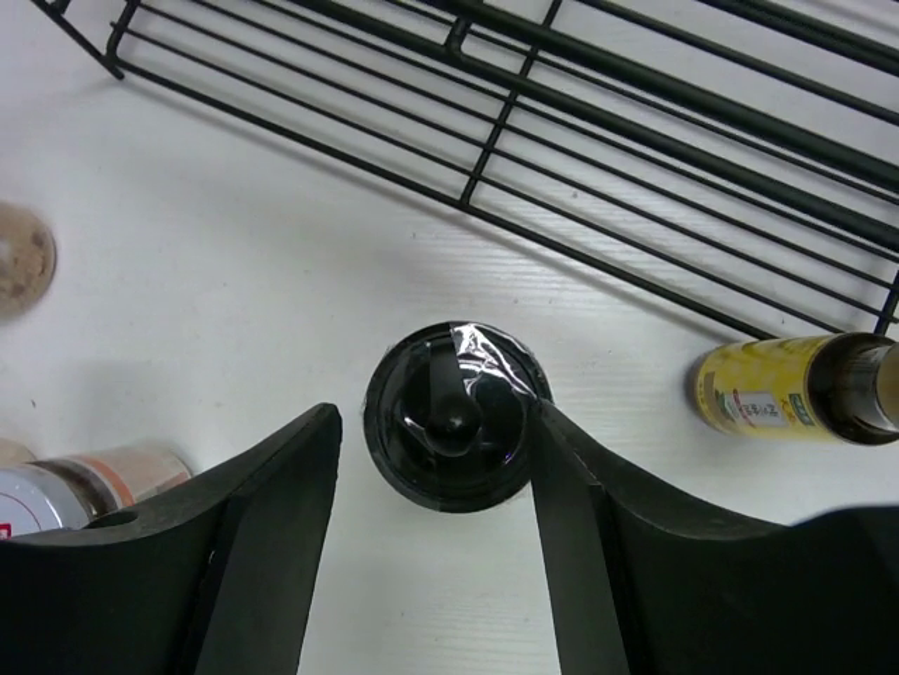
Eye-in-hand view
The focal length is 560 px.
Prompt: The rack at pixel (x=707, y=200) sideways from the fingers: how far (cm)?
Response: Right: 14.2 cm

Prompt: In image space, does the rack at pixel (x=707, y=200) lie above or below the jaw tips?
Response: Above

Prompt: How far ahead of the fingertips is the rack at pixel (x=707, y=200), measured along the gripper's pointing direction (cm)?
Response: 16.5 cm

